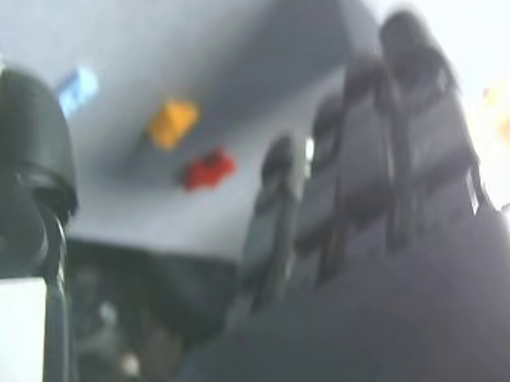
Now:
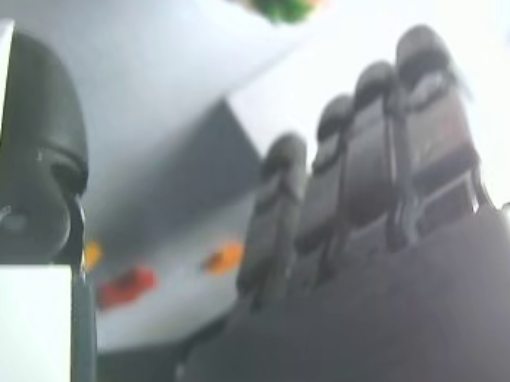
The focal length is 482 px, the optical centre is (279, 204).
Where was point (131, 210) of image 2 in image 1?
[227, 72]
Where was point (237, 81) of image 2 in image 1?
out of view
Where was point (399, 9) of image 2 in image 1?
out of view
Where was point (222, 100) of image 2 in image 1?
out of view
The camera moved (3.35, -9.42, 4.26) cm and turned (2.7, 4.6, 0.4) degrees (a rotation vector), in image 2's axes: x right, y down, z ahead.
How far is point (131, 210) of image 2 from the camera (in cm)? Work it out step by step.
Match in image 1: (227, 72)
Lens distortion: small
Corrected for the turn = (227, 72) rotated by (-2.7, -4.6, -0.4) degrees = (187, 95)
Disparity in y = 95 - 210 = -115 px
Pixels from centre = 95 - 204 = -109 px
Depth = (focal length × move down - pixels from centre × move ahead) / disparity = (482 × (-9.42) - (-109) × 4.26) / (-115) = (-4540.44 - (-464.34)) / (-115) = -4076.1 / (-115) = 35.4 cm
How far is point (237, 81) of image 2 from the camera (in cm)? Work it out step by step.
Match in image 1: out of view, so can't triangulate
Estimated depth ≈ 28.4 cm
